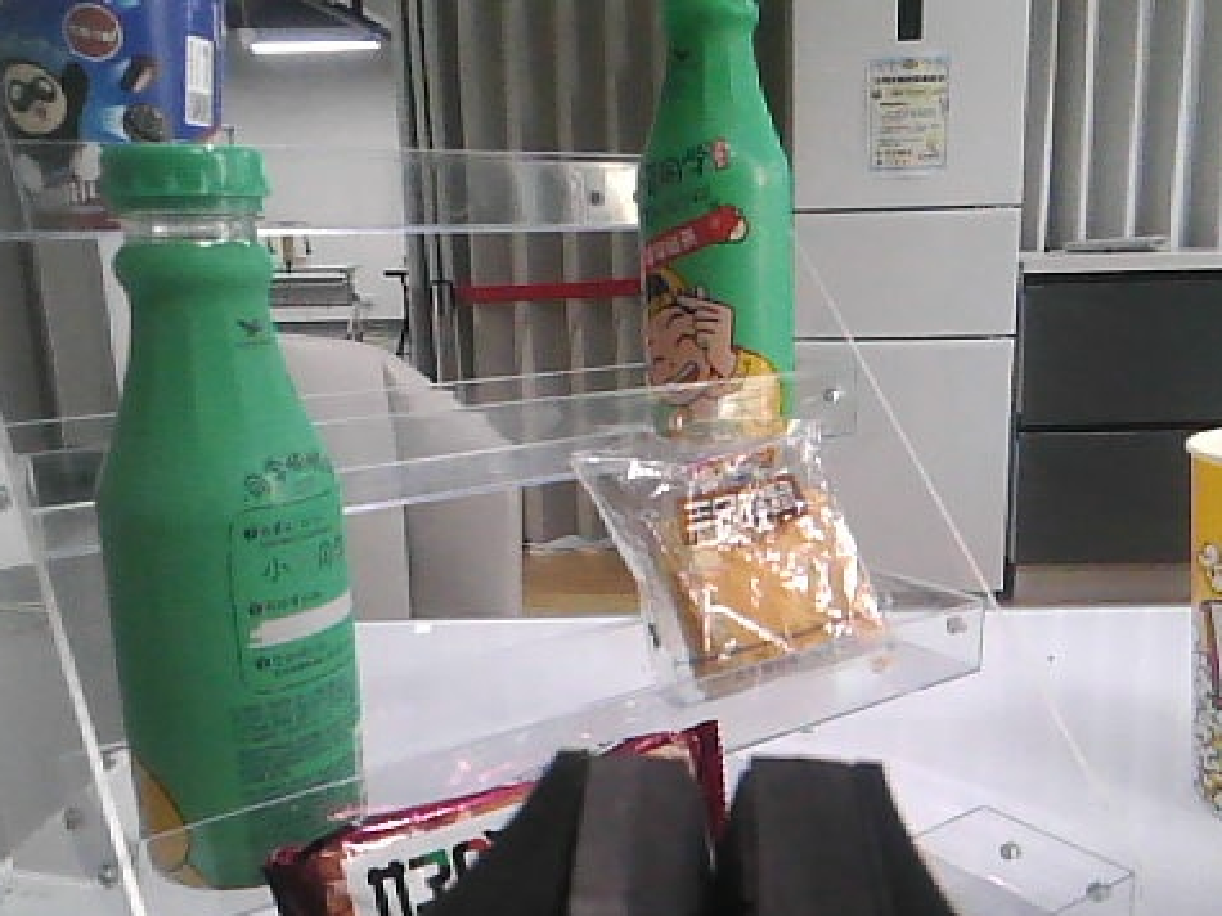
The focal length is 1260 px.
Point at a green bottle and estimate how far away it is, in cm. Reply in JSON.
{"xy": [222, 533], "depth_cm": 34.2}
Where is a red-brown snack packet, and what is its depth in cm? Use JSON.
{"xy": [348, 888], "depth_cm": 33.2}
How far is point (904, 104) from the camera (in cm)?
328.9
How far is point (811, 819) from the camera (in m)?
0.10
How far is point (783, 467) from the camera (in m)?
0.52
